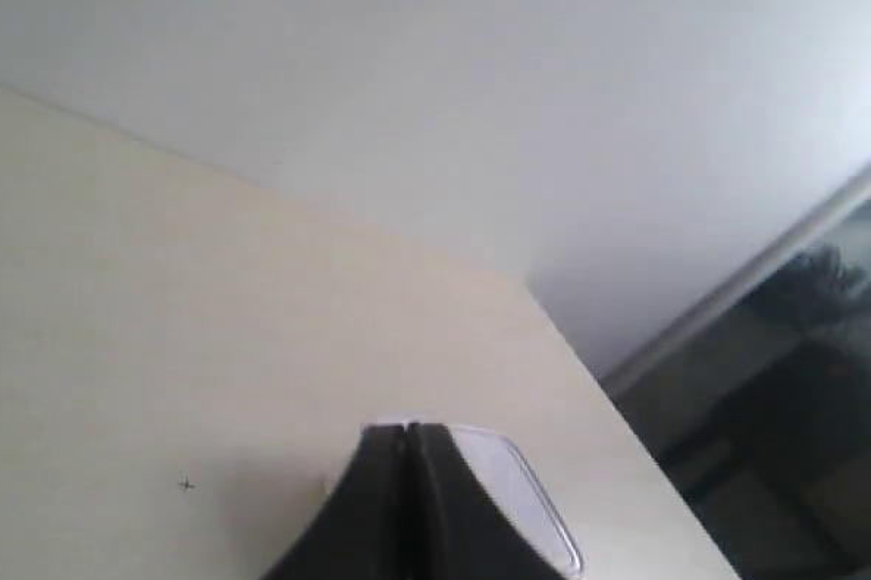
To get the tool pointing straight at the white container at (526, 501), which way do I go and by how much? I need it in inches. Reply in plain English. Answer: Move the gripper 3.5 in right and 10.0 in down.
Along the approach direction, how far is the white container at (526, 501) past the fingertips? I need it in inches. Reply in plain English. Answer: 12.9 in along the approach axis.
